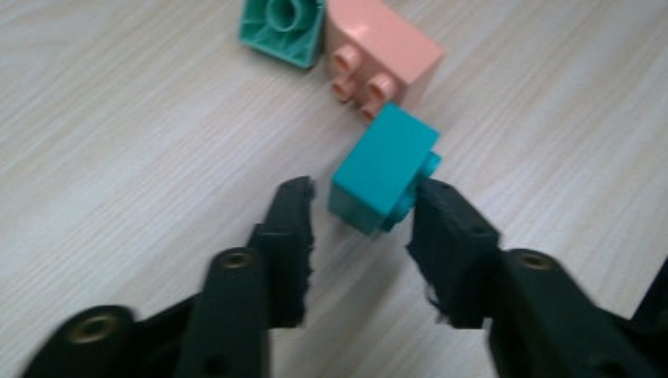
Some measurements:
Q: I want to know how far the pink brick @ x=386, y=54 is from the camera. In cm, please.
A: approximately 11.1 cm
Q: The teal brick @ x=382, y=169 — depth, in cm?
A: approximately 8.4 cm
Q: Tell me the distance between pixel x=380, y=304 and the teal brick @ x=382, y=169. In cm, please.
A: approximately 5.6 cm
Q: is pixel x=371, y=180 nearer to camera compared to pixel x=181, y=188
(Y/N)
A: Y
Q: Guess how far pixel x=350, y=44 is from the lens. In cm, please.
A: approximately 11.7 cm
